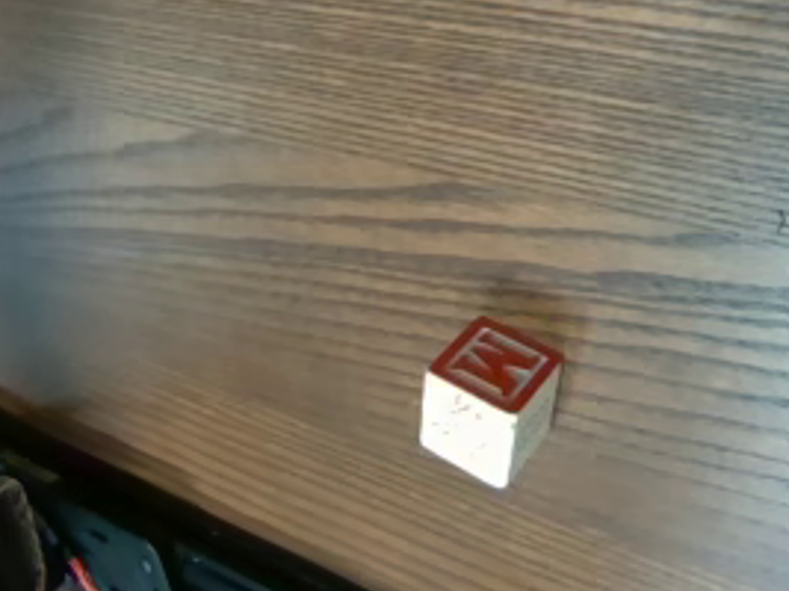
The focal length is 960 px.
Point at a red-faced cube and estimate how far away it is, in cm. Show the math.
Pixel: (492, 379)
Endpoints: (456, 463), (519, 336)
Apparent size = √((519 - 456)² + (463 - 336)²) = 142 px
Actual size ≈ 4.1 cm
Depth = focal length · actual size / apparent size = 960 · 4.1 / 142 = 27.7 cm
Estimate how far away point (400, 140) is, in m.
0.279
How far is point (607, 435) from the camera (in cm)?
28.6
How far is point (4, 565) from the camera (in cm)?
8.9
